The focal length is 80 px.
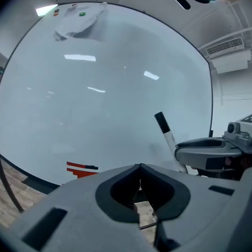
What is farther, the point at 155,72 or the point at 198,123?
the point at 198,123

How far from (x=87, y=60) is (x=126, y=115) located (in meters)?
0.207

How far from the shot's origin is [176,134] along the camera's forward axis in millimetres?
266

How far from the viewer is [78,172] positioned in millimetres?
201

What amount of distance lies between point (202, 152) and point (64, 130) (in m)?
0.299

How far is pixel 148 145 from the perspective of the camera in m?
0.241

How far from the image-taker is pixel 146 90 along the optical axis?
0.226 m

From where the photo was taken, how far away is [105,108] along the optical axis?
20.7cm

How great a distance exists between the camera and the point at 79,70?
0.179 metres

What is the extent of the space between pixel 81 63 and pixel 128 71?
5.60 inches

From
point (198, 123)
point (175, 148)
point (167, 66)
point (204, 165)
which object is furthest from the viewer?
point (198, 123)

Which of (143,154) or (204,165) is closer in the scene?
(204,165)

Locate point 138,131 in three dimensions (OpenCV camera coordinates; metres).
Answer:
(0.038, 0.018, 0.231)

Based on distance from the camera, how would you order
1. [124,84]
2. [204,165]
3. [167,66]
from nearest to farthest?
[204,165], [124,84], [167,66]

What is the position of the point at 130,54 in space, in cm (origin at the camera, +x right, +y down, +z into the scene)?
(0.7, -23.9, 20.3)

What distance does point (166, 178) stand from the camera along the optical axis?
64 mm

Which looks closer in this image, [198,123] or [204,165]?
[204,165]

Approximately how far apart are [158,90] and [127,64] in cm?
13.4

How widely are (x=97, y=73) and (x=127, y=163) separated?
0.278 meters

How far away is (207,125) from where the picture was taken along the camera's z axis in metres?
0.327

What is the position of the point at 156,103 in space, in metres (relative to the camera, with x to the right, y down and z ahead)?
(0.098, -0.076, 0.237)

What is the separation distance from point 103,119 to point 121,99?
0.235 ft

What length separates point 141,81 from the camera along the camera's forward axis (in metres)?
0.221
